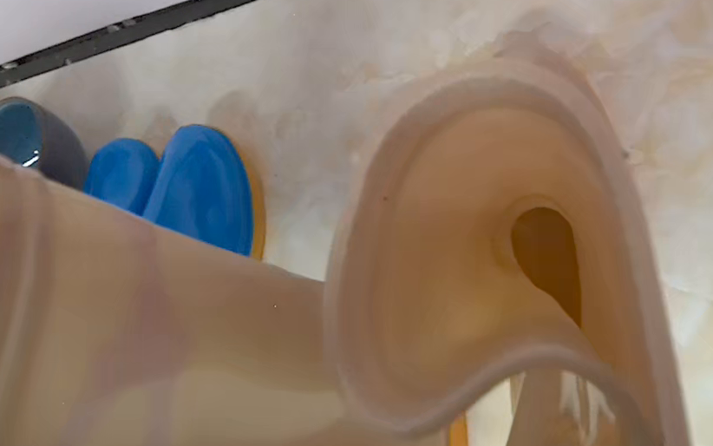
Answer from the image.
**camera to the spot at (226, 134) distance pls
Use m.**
0.50 m

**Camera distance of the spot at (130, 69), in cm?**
59 cm

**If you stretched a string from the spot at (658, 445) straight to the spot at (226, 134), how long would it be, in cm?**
46 cm

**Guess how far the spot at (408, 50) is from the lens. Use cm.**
42 cm

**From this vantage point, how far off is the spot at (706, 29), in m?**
0.31 m

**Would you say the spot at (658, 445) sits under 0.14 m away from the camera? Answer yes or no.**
Yes

